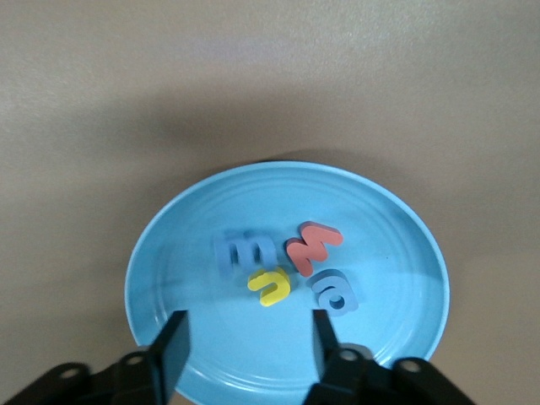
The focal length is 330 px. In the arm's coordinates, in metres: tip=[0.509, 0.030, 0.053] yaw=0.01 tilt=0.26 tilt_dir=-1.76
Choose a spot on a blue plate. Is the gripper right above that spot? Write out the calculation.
Blue plate: pixel (251, 349)
Going straight down, the gripper lands at: (257, 274)
Error right in the image ~ -0.007 m
Error up in the image ~ -0.067 m
Image right, in the arm's axes = (cos(yaw), sin(yaw)) = (cos(0.01), sin(0.01)) = (1.000, 0.010)
Image up, in the arm's axes = (-sin(yaw), cos(yaw)) = (-0.010, 1.000)
Move = error right * image right + error up * image up = -0.007 * (1.000, 0.010) + (-0.067) * (-0.010, 1.000) = (-0.006, -0.067) m
New position = tip + move = (0.509, 0.030) + (-0.006, -0.067) = (0.503, -0.037) m
Distance to move = sqrt((-0.006)**2 + (-0.067)**2) = 0.067 m
Lined up (within 0.02 m)? 0.067 >= 0.02, so no
